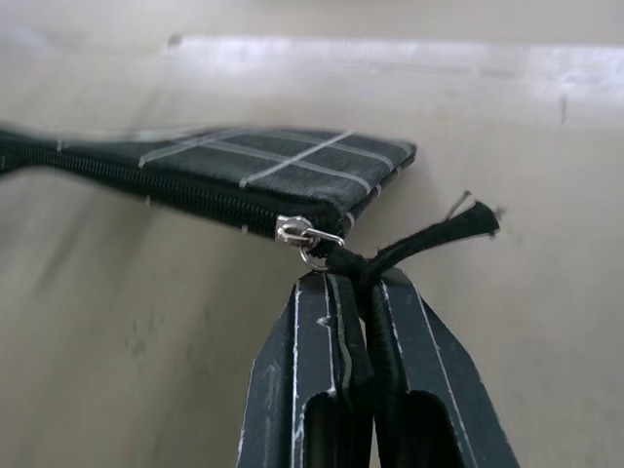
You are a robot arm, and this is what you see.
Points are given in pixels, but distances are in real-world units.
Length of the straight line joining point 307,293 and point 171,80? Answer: Estimated: 0.264 m.
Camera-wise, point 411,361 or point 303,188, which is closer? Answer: Point 411,361 sits closer.
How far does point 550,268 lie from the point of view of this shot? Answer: Point 550,268 sits about 0.147 m away.
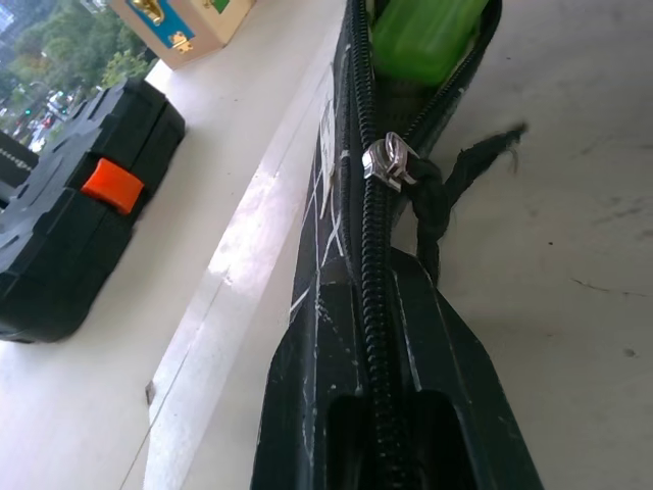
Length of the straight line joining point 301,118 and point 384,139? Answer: Estimated: 0.190 m.
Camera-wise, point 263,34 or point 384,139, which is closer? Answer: Point 384,139 sits closer.
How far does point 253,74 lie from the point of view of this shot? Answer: Point 253,74 sits about 0.347 m away.
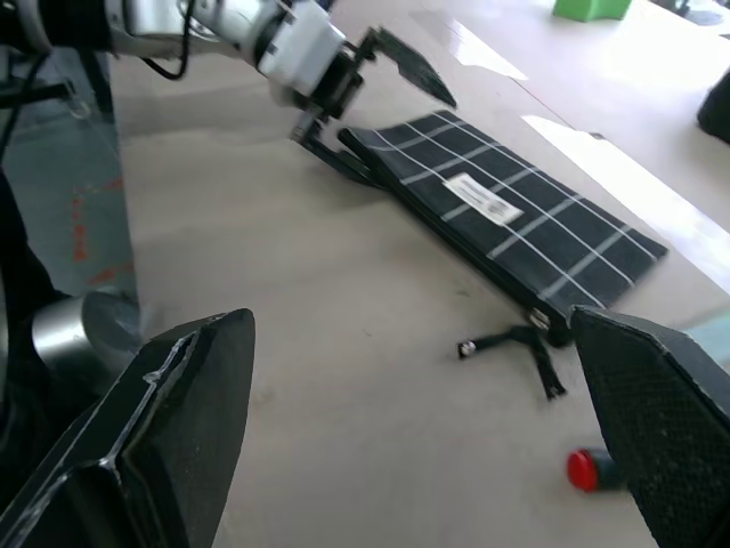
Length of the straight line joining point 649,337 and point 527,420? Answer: Estimated: 0.152 m.
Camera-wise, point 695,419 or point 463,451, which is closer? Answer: Point 695,419 sits closer.
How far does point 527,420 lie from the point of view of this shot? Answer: Point 527,420 sits about 0.211 m away.
